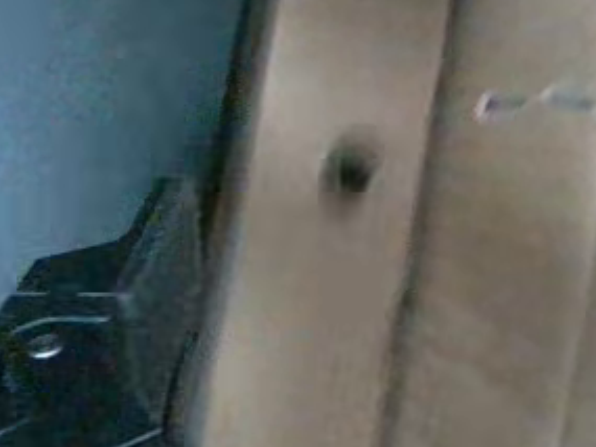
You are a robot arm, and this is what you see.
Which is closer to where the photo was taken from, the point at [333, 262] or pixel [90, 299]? pixel [90, 299]
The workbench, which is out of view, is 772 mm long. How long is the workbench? The workbench is 772 mm long.
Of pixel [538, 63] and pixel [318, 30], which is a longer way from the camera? pixel [318, 30]
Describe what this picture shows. A blurry close-up shows a tan, wood- or cardboard-like surface with a dark round spot on it, beside a blue-grey area and a black mechanical part at the lower left.
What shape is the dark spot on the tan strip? The dark spot is roughly round.
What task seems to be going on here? Unclear; perhaps approaching a tan surface
